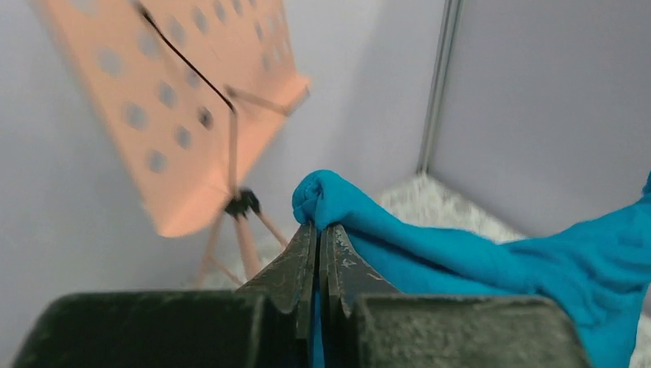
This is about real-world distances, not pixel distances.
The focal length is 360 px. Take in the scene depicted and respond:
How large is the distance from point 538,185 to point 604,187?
0.13m

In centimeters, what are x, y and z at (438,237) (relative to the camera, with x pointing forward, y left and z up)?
(16.0, -5.1, -2.4)

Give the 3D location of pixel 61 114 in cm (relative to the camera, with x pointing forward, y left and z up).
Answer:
(52.1, 39.0, 10.2)

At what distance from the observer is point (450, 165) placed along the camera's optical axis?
1031mm

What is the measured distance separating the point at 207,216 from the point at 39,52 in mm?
372

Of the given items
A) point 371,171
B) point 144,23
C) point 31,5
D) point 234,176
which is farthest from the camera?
point 371,171

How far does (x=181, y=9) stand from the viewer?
13.16 inches

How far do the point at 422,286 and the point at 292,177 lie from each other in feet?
2.28

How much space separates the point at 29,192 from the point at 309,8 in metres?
0.56

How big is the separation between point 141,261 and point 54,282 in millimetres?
143

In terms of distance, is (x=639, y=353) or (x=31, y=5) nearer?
(x=31, y=5)

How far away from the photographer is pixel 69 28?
227mm

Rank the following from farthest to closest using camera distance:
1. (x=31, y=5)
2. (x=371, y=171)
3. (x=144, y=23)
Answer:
(x=371, y=171), (x=31, y=5), (x=144, y=23)

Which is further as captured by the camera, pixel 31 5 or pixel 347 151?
pixel 347 151

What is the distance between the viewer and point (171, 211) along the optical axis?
0.32m

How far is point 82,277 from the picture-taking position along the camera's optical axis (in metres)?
0.67

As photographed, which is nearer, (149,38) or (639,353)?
(149,38)

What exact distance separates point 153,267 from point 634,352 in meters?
0.95

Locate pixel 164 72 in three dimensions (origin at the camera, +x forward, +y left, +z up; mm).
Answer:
(312, 142, 99)

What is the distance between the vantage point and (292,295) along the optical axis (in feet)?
0.24

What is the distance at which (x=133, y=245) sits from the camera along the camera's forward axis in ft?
2.27

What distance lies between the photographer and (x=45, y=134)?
52.1cm

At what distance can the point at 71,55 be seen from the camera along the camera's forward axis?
0.23 meters
